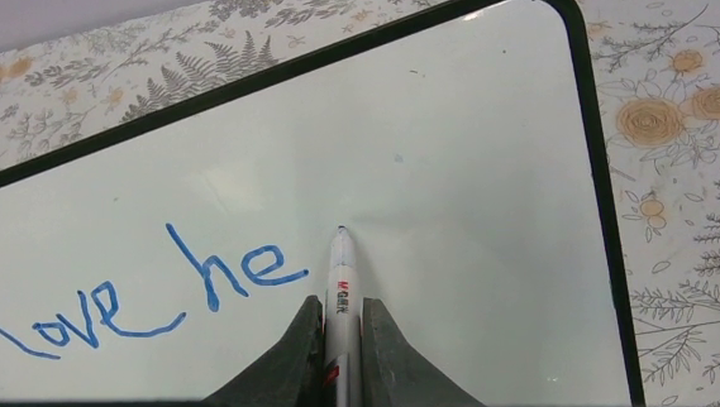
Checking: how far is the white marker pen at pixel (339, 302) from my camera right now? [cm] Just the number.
13.9
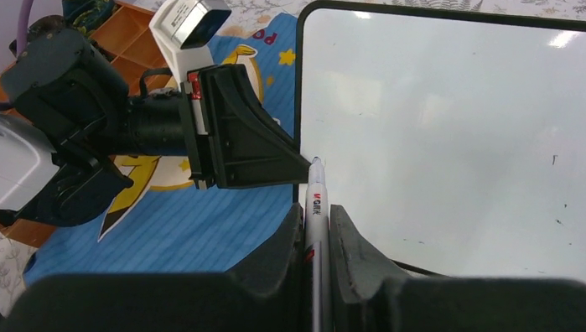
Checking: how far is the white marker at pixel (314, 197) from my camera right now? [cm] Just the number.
15.0
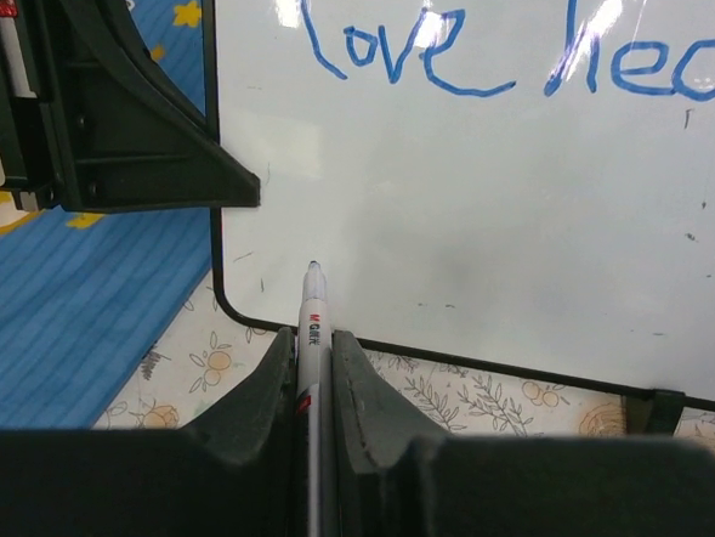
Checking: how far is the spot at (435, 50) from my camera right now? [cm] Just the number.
20.5
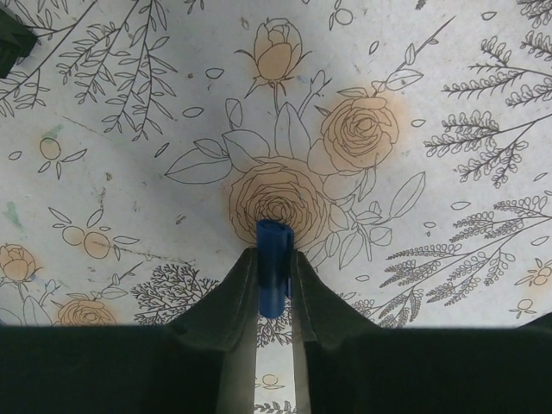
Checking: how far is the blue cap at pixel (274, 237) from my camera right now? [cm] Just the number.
13.8
